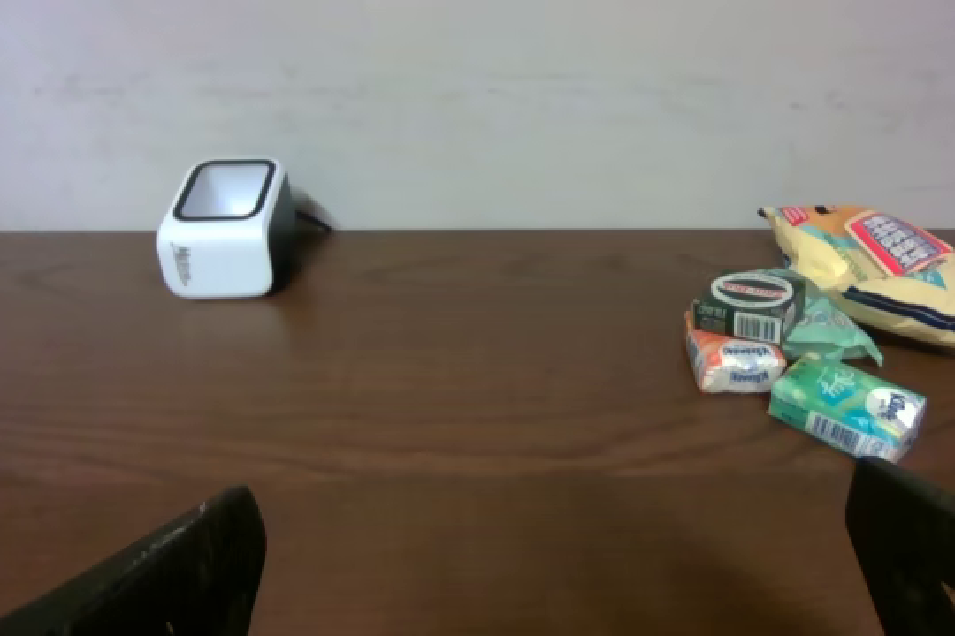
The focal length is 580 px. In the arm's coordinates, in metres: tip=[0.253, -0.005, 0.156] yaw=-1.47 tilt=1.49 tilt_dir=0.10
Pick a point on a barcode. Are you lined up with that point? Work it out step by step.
Barcode: at (759, 327)
Going straight down, the gripper lands: below the image
Offset right in the image ≈ 0.149 m
Offset up in the image ≈ 0.266 m
Image right, in the arm's axes = (cos(yaw), sin(yaw)) = (cos(-1.47), sin(-1.47)) = (0.101, -0.995)
Image up, in the arm's axes = (-sin(yaw), cos(yaw)) = (0.995, 0.101)
Move = offset right * image right + offset up * image up = 0.149 * (0.101, -0.995) + 0.266 * (0.995, 0.101) = (0.280, -0.121) m
Goal = tip + move = (0.253, -0.005) + (0.280, -0.121) = (0.533, -0.126) m
Length of the move = sqrt(0.280^2 + (-0.121)^2) = 0.305 m
Lined up (within 0.02 m)? 0.305 >= 0.02, so no
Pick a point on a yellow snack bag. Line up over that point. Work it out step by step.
Yellow snack bag: at (881, 292)
Going straight down, the gripper lands: below the image
Offset right in the image ≈ 0.233 m
Offset up in the image ≈ 0.282 m
Image right, in the arm's axes = (cos(yaw), sin(yaw)) = (cos(-1.47), sin(-1.47)) = (0.101, -0.995)
Image up, in the arm's axes = (-sin(yaw), cos(yaw)) = (0.995, 0.101)
Move = offset right * image right + offset up * image up = 0.233 * (0.101, -0.995) + 0.282 * (0.995, 0.101) = (0.304, -0.203) m
Goal = tip + move = (0.253, -0.005) + (0.304, -0.203) = (0.557, -0.208) m
Length of the move = sqrt(0.304^2 + (-0.203)^2) = 0.366 m
Lined up before moving (within 0.02 m)? 0.366 >= 0.02, so no
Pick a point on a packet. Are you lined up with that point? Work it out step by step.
Packet: at (853, 408)
Going straight down, the gripper lands: below the image
Offset right in the image ≈ 0.182 m
Offset up in the image ≈ 0.195 m
Image right, in the arm's axes = (cos(yaw), sin(yaw)) = (cos(-1.47), sin(-1.47)) = (0.101, -0.995)
Image up, in the arm's axes = (-sin(yaw), cos(yaw)) = (0.995, 0.101)
Move = offset right * image right + offset up * image up = 0.182 * (0.101, -0.995) + 0.195 * (0.995, 0.101) = (0.212, -0.161) m
Goal = tip + move = (0.253, -0.005) + (0.212, -0.161) = (0.465, -0.166) m
Length of the move = sqrt(0.212^2 + (-0.161)^2) = 0.266 m
Lined up (within 0.02 m)? 0.266 >= 0.02, so no
